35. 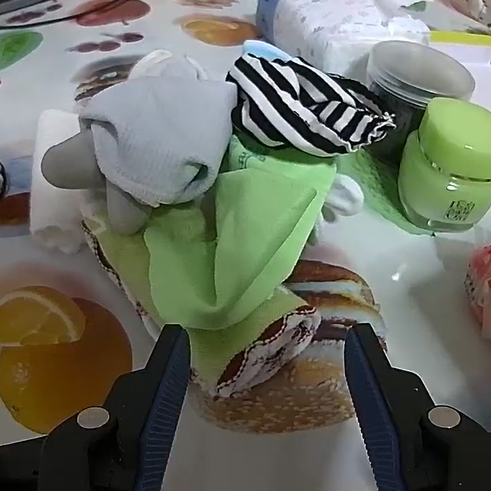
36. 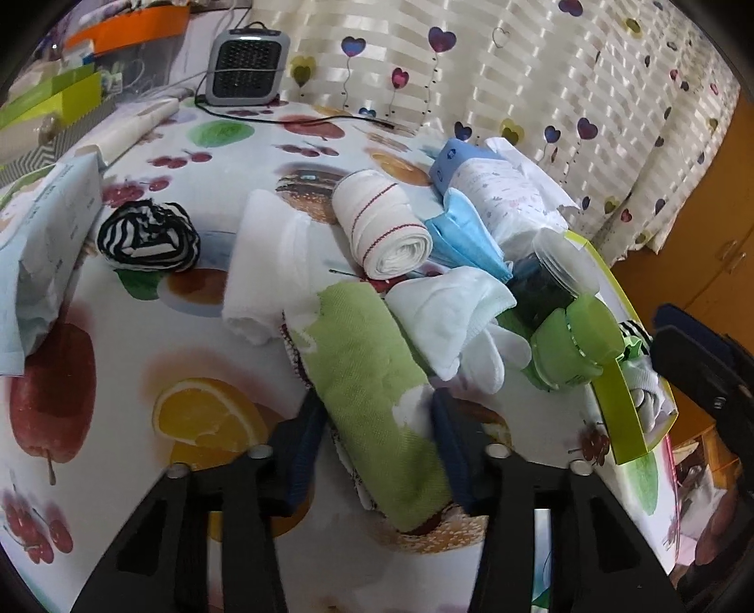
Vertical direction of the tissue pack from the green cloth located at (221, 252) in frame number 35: up
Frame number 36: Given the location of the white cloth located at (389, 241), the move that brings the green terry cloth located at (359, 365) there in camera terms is 0.01 m to the right, 0.06 m up and 0.05 m forward.
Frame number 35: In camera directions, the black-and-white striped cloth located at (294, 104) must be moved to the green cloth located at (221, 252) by 0.03 m to the left, 0.06 m down and 0.04 m back.
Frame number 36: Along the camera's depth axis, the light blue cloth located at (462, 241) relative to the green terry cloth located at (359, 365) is farther.
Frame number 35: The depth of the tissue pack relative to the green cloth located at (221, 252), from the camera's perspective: farther.
